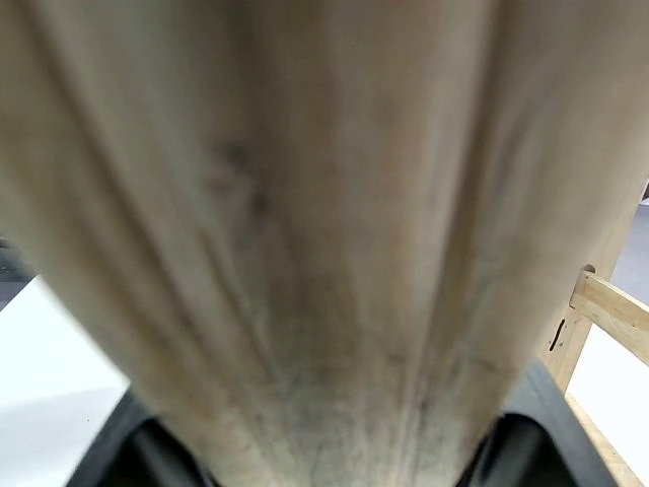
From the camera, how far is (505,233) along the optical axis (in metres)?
0.067

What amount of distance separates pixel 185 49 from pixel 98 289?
0.176ft

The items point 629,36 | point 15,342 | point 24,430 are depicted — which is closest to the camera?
point 629,36

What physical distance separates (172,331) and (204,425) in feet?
0.074

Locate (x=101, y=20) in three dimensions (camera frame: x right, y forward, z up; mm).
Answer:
(-41, 53, 42)

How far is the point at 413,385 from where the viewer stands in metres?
0.076

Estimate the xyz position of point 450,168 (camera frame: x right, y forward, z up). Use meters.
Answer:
(0.023, 0.061, 0.018)

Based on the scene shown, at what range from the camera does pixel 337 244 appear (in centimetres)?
6.7

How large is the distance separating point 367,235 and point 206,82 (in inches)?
1.66

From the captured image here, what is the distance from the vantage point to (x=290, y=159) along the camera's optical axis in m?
0.062

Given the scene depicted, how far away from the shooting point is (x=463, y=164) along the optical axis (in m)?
0.061

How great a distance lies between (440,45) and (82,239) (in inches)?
3.20

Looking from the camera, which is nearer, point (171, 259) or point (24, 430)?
point (171, 259)

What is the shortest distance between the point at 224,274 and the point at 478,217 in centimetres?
5.6

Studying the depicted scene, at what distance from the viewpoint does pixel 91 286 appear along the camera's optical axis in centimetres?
6.9

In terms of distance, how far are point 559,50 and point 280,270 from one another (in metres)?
0.068

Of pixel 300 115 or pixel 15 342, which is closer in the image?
pixel 300 115

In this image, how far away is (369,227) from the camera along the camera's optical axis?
0.065 meters

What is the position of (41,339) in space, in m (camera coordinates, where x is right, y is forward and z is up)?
(-0.283, 0.294, -0.077)

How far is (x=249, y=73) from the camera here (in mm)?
57

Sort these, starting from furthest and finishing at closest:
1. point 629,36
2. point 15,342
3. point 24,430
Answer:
point 15,342 > point 24,430 > point 629,36

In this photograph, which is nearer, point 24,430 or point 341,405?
point 341,405

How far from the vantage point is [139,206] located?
0.211ft
